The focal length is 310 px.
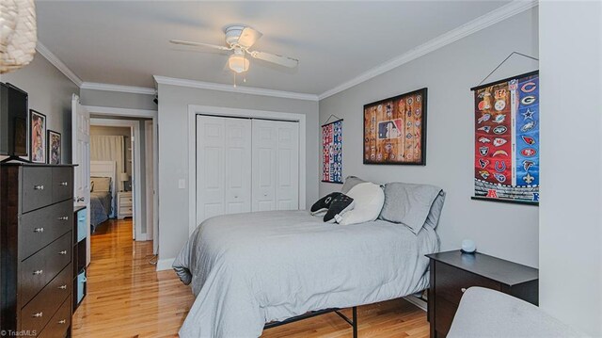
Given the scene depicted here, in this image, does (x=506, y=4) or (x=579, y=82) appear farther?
(x=506, y=4)

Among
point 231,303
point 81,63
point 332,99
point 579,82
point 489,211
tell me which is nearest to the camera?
point 579,82

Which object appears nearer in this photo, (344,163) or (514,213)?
(514,213)

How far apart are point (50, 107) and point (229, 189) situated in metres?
2.14

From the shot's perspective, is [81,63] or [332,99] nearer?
[81,63]

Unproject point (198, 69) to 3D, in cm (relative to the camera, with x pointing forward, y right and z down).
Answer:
(349, -114, -112)

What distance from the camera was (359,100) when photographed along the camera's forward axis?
3.81 m

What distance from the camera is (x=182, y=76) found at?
3.79 meters

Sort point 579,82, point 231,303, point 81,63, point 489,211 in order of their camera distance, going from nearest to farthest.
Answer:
1. point 579,82
2. point 231,303
3. point 489,211
4. point 81,63

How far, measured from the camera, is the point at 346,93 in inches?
161

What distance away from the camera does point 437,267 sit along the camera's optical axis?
2.19 m

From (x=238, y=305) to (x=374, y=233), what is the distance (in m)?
1.16

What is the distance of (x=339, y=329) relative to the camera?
249cm

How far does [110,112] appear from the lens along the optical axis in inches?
166

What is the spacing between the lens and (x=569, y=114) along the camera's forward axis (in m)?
1.03

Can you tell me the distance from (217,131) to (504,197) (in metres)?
3.37

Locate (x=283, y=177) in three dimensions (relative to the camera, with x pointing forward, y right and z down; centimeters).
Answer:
(466, -26, 13)

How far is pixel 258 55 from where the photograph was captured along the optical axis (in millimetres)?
2377

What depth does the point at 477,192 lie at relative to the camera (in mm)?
2377

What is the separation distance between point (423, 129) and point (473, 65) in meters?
0.66

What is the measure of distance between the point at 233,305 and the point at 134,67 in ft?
9.35

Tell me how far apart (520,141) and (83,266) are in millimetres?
3937

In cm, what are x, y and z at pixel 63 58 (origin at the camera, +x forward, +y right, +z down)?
(316, -240, -111)
